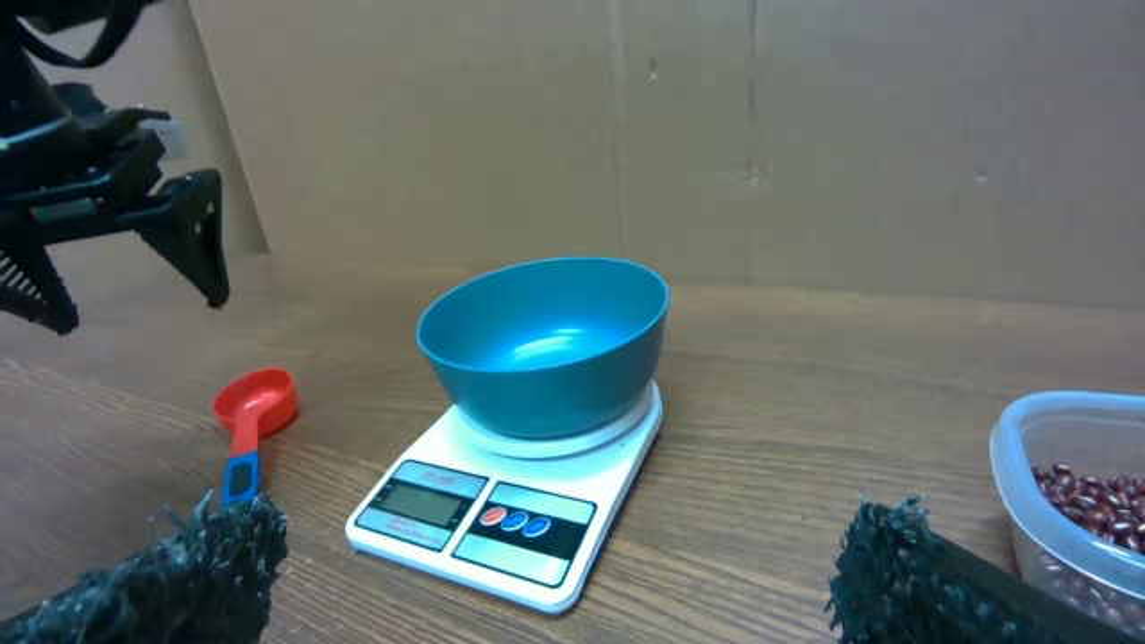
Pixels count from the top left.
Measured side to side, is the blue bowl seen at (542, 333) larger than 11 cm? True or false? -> true
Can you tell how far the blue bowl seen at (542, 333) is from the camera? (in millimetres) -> Estimated at 467 mm.
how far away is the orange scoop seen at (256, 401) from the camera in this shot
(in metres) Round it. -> Roughly 0.50 m.
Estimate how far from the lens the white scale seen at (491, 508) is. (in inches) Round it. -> 13 in.
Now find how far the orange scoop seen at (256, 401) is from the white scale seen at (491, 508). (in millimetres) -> About 276 mm apart.
